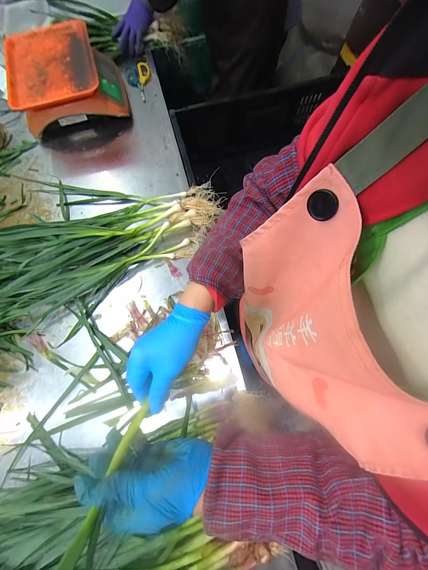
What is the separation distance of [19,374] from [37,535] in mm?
280

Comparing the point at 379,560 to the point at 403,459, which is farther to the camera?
the point at 379,560

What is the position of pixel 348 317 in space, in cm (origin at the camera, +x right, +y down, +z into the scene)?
(8.5, 2.1, 15.1)

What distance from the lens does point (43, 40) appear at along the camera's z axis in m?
0.57

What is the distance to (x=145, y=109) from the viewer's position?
2.167ft

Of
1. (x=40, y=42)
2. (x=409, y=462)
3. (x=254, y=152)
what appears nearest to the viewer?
(x=409, y=462)

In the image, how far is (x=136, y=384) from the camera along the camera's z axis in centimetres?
29.2

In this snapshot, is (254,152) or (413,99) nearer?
(413,99)

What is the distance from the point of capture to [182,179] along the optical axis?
2.016 ft

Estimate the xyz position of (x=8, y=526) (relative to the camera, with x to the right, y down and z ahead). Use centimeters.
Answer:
(-33.6, 39.6, 39.1)

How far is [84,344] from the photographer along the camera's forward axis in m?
0.52

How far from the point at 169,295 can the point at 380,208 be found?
17.98 inches

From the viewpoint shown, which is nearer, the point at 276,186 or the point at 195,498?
the point at 195,498

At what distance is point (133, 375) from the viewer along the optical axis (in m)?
0.29

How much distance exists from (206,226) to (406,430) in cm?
47.9

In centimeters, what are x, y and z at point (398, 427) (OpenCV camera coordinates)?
(14.0, 10.8, 18.1)

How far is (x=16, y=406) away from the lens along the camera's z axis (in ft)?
1.62

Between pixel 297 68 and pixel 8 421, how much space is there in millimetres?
1696

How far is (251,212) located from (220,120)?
0.52 metres

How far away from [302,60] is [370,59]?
1383 mm

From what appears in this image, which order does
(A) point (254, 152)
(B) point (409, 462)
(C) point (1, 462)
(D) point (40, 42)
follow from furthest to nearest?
(A) point (254, 152)
(D) point (40, 42)
(C) point (1, 462)
(B) point (409, 462)

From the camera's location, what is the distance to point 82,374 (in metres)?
0.51

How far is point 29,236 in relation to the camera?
1.806 feet
